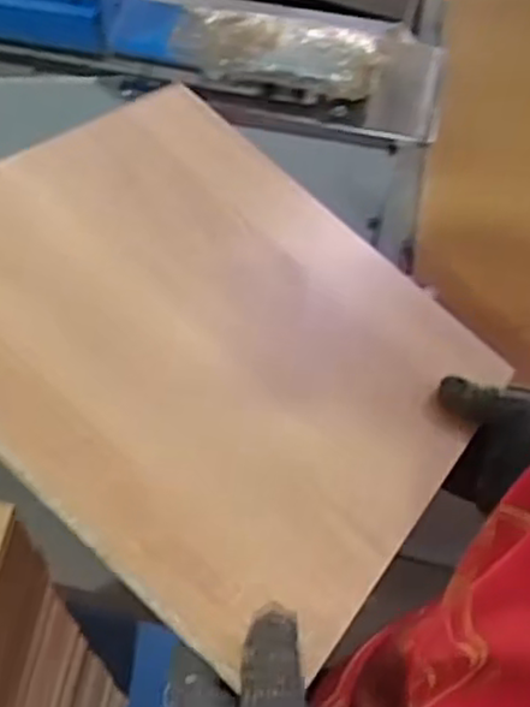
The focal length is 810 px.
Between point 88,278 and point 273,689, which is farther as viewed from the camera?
point 88,278

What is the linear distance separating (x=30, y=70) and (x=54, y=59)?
3.9 centimetres

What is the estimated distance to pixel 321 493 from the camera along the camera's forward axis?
20.41 inches

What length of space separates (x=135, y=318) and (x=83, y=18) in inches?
17.53

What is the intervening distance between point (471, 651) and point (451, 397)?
0.885ft

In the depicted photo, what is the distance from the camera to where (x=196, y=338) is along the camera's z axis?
1.813 feet

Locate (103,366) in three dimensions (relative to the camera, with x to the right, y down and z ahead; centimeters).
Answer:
(-10.0, 0.8, 49.8)

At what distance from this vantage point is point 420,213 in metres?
0.890

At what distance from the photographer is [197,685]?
407 mm

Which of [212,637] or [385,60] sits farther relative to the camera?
[385,60]

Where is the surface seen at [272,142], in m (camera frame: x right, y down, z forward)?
(0.006, -0.231, 0.906)

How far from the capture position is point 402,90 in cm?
85.5

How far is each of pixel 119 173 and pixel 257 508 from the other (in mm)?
271

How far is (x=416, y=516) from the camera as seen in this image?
1.759 ft

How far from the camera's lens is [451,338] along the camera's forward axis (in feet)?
2.158

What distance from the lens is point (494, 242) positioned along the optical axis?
2.974ft

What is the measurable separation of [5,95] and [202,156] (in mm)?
421

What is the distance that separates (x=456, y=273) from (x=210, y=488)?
481 millimetres

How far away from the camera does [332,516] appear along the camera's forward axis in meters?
0.510

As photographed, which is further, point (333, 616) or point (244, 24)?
point (244, 24)

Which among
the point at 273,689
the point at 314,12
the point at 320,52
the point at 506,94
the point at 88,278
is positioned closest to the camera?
the point at 273,689

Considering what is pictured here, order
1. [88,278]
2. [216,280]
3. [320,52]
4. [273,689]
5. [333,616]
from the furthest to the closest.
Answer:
[320,52] → [216,280] → [88,278] → [333,616] → [273,689]

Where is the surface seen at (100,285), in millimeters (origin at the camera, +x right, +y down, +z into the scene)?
(-111, -45, 538)
